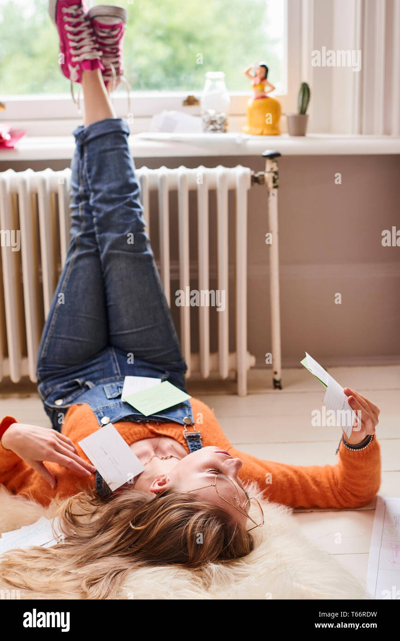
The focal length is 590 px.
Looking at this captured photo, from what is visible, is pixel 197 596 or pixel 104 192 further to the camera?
pixel 104 192

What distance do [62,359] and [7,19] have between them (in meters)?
1.21

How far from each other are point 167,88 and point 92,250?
81 centimetres

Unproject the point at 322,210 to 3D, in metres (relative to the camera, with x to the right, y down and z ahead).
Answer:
(0.40, -0.36, 1.93)

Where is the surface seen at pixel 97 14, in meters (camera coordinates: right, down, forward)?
(-0.27, -0.81, 1.57)

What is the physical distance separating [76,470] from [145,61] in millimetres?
1440

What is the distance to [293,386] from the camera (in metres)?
1.84

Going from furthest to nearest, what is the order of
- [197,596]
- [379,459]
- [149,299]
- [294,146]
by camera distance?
[294,146] → [149,299] → [379,459] → [197,596]

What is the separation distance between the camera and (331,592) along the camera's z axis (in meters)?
0.82

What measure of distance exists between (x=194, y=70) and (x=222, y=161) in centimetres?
35

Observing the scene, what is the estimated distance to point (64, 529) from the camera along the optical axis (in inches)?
38.6

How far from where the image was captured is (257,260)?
195 cm

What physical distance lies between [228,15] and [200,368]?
1.16 meters

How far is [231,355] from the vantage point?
181 centimetres

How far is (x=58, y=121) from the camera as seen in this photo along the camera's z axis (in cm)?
197

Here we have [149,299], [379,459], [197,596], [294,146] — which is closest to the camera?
[197,596]

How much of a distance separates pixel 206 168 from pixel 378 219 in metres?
0.61

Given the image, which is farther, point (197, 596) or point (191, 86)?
point (191, 86)

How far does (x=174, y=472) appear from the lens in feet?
3.30

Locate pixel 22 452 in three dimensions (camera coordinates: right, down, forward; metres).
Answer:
(-0.32, 0.24, 1.07)

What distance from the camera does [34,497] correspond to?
44.2 inches

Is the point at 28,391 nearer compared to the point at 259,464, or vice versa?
the point at 259,464

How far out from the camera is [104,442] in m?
1.13
